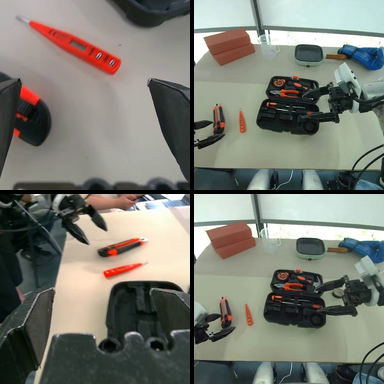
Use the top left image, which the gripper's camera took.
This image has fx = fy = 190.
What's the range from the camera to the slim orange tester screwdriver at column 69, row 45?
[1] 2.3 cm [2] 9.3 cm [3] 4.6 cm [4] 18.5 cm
4
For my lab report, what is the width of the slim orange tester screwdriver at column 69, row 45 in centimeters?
1.7 cm
